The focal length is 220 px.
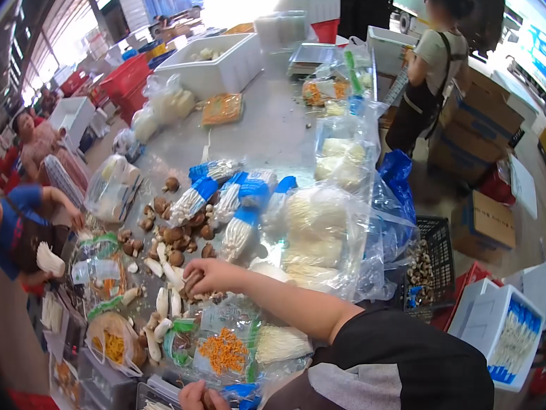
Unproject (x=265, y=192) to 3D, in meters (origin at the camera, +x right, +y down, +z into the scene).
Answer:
(-0.020, -0.036, 0.602)

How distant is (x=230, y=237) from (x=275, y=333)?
0.272 meters

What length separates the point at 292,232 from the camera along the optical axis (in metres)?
0.509

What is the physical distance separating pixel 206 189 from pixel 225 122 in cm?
40.8

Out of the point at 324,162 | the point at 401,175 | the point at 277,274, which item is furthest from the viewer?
the point at 401,175

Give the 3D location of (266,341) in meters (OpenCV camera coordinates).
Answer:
(-0.018, 0.330, 0.448)

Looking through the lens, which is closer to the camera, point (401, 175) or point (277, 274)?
point (277, 274)

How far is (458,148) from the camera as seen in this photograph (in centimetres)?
110.8

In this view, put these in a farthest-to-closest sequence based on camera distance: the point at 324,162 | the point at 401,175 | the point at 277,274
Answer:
1. the point at 401,175
2. the point at 324,162
3. the point at 277,274

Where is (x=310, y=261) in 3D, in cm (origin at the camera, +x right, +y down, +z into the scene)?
(8.8, 13.3, 49.6)

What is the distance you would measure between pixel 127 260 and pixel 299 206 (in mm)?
667

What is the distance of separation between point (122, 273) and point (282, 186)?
63.8cm

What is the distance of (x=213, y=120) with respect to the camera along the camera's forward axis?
0.900 meters

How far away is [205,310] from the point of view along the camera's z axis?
20.23 inches

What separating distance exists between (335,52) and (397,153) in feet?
2.265

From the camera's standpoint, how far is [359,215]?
1.529ft

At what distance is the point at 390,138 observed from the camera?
1.188m

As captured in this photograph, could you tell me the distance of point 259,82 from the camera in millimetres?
1102

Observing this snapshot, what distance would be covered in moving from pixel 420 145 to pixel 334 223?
5.397 ft

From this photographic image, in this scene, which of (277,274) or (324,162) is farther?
(324,162)

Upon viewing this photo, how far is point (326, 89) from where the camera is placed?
0.822m

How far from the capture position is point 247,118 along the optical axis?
947mm
